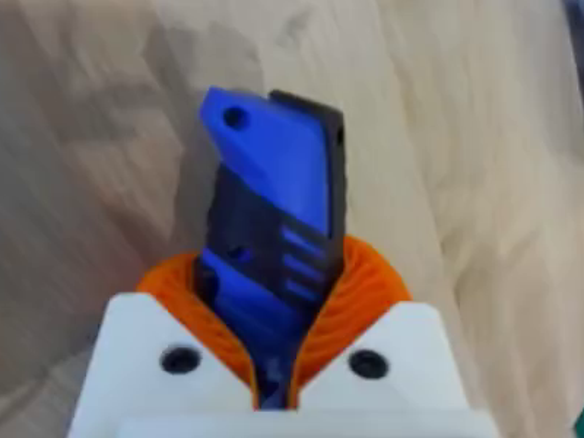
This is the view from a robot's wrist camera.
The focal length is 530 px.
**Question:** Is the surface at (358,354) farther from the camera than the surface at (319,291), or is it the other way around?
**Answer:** The surface at (319,291)

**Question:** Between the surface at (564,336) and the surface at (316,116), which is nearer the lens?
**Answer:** The surface at (316,116)

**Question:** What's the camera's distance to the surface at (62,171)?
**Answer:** 15.8 centimeters

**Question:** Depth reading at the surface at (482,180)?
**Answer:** 30.4 centimeters

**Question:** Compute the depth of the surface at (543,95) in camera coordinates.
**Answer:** 32.2 centimeters

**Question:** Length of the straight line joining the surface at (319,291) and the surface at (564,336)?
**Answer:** 34.0 centimeters

